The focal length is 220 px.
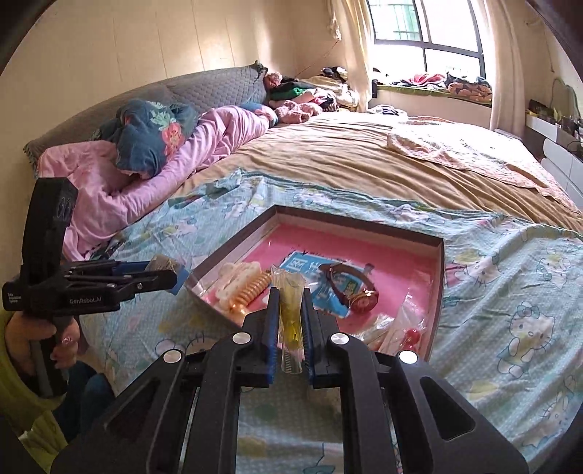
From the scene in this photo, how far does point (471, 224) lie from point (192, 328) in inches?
19.32

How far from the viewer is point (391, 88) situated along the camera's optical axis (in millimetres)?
2030

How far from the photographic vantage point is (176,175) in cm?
69.2

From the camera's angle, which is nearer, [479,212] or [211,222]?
[479,212]

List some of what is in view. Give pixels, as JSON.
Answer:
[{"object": "clear bag", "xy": [290, 310]}]

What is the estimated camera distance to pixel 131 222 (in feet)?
1.771

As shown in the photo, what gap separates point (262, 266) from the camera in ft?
1.122

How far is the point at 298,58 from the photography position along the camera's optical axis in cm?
225.6

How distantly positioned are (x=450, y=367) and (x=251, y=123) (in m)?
1.251

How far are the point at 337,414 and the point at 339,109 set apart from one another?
2.344 metres

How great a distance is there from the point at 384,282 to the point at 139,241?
53.6 cm

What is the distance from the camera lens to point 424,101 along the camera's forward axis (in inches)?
73.66

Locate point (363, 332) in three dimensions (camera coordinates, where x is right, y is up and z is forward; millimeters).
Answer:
(73, -92, 200)

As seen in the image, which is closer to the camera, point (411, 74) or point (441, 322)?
point (441, 322)

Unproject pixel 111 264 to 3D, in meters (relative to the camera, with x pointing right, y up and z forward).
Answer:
(-0.191, -0.026, 0.183)

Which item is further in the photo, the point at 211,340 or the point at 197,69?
the point at 197,69

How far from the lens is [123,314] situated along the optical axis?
11.46 inches

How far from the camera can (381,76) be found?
2097 mm
